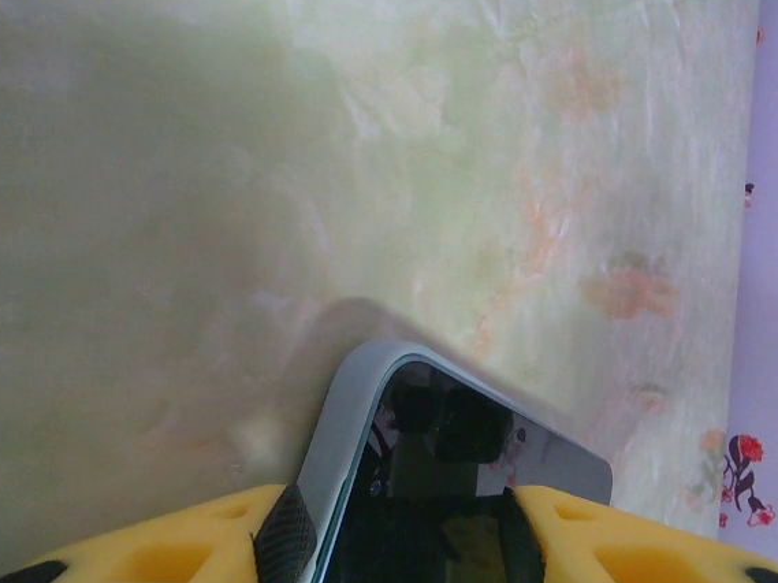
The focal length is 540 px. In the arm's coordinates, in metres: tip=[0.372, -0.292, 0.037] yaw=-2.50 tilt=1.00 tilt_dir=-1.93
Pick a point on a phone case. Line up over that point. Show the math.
Phone case: pixel (343, 426)
Going straight down, the gripper lands at: (357, 465)
Error right in the picture ≈ -0.001 m
Error up in the picture ≈ 0.007 m
Picture right, in the arm's axes = (cos(yaw), sin(yaw)) = (cos(-2.50), sin(-2.50)) = (-0.801, -0.598)
Picture up, in the arm's axes = (-sin(yaw), cos(yaw)) = (0.598, -0.801)
Move = error right × picture right + error up × picture up = -0.001 × (-0.801, -0.598) + 0.007 × (0.598, -0.801) = (0.005, -0.005) m
New position = tip + move = (0.372, -0.292) + (0.005, -0.005) = (0.377, -0.297) m
Distance to move = √(0.005² + (-0.005)²) = 0.007 m
Lined up before the move (within 0.02 m)? 0.007 < 0.02, so yes
